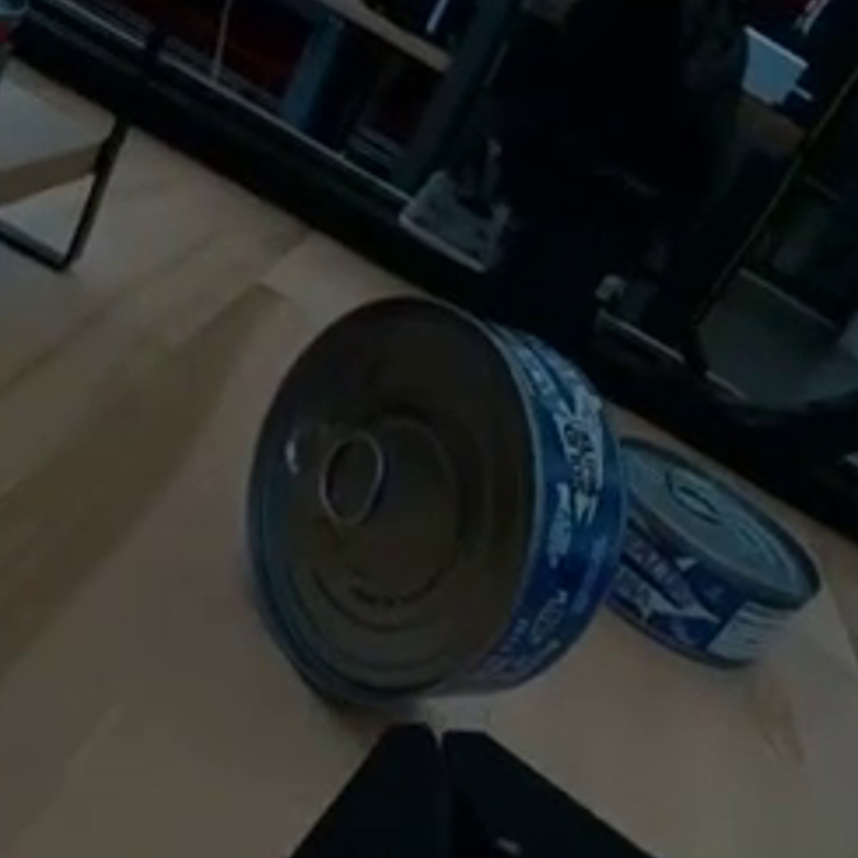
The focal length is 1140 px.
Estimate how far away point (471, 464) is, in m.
0.227
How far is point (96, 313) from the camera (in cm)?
35.9
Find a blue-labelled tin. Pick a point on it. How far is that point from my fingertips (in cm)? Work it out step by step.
Where the fingertips would meet: pixel (456, 789), depth ≈ 11.0 cm
Blue-labelled tin: pixel (432, 471), depth ≈ 23.4 cm
Forward = object depth - fingertip depth = 23.4 - 11.0 = 12.4 cm
Right of the fingertips ≈ 0.7 cm
Down from the fingertips ≈ -4.4 cm
Straight-line distance = √(forward² + right² + down²) = √(12.4² + 0.7² + (-4.4)²) = 13.2 cm
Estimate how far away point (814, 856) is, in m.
0.303
